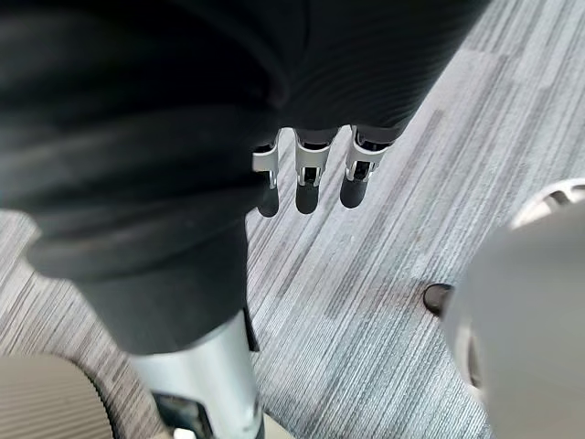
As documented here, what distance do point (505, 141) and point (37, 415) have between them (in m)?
1.072

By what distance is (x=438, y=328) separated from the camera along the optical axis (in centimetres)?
50.3

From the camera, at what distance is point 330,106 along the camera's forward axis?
6.3 centimetres

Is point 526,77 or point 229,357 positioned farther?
point 526,77

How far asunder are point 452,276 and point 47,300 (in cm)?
110.8

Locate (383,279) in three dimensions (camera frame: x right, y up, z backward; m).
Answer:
(0.194, -0.097, -0.551)

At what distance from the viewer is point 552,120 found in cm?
51.7

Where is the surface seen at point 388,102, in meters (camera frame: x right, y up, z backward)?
(0.024, 0.030, -0.065)

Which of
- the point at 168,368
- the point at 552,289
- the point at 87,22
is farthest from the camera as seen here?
the point at 552,289

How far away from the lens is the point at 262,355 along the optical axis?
591mm

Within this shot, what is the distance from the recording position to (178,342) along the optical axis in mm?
63

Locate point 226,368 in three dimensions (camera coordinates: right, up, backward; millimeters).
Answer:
(-18, -41, -81)

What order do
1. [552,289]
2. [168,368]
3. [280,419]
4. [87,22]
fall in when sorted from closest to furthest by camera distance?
[87,22] < [168,368] < [552,289] < [280,419]

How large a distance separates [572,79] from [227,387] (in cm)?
79.9

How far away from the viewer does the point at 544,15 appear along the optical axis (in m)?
0.564

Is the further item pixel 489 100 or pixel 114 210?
pixel 489 100

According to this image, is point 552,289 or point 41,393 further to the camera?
point 41,393

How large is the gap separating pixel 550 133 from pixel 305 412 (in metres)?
0.708

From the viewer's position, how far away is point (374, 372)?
518mm

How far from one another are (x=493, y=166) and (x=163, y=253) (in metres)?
0.656

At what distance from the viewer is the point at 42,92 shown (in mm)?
34

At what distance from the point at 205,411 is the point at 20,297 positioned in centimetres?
117.8

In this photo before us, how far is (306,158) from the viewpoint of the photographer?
14.2cm
